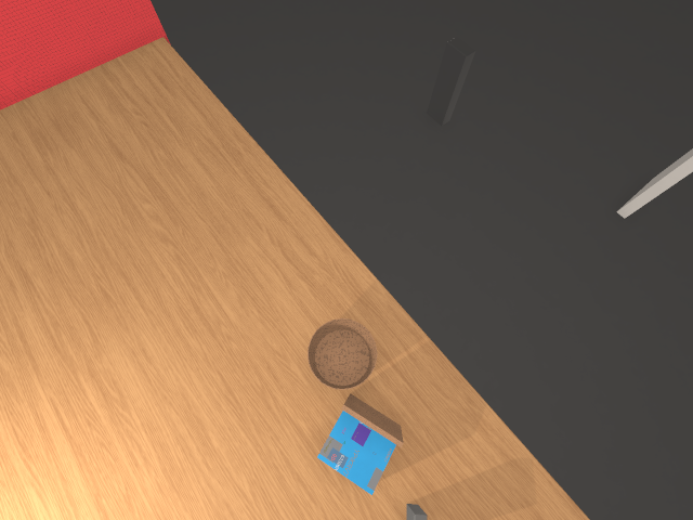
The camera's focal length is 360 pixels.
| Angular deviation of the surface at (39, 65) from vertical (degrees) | 0 |
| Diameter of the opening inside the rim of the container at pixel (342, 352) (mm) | 133 |
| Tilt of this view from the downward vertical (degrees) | 23 |
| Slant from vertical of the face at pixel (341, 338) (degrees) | 90 |
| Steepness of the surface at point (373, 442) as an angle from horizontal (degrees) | 0 |
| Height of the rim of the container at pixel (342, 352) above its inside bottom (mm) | 56 |
